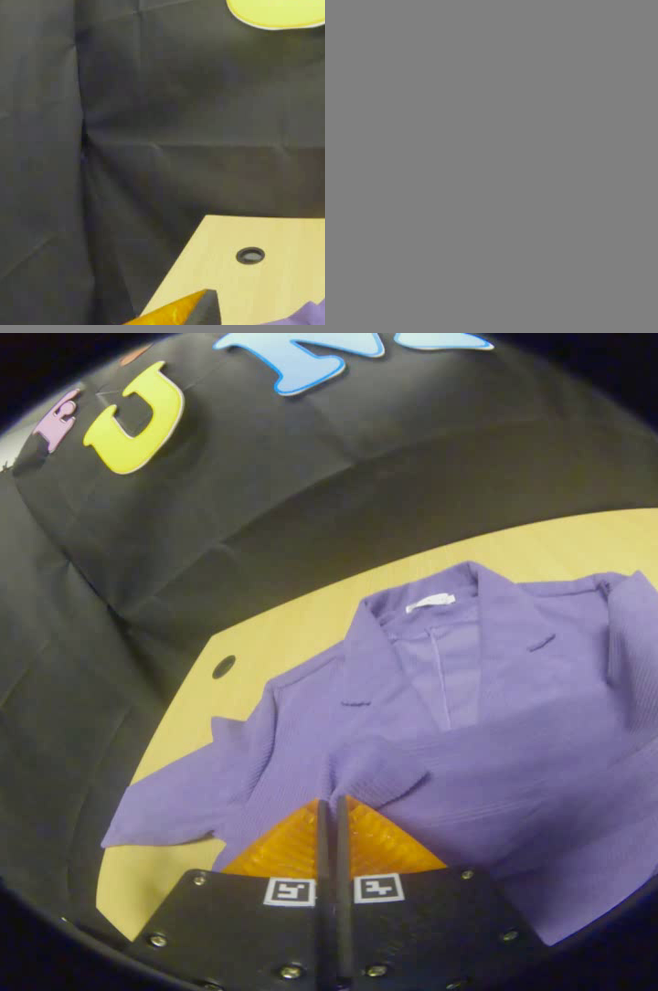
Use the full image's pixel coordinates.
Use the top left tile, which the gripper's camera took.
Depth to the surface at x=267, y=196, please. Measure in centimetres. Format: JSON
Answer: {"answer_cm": 72.9}
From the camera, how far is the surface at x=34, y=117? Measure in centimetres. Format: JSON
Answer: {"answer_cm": 84.4}
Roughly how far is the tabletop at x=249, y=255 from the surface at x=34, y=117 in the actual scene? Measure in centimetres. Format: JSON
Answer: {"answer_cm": 72.7}
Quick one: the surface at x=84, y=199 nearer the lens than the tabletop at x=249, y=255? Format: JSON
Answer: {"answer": false}
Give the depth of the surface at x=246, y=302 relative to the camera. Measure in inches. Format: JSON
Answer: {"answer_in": 17.8}
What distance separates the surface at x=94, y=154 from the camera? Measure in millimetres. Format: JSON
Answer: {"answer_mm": 1072}
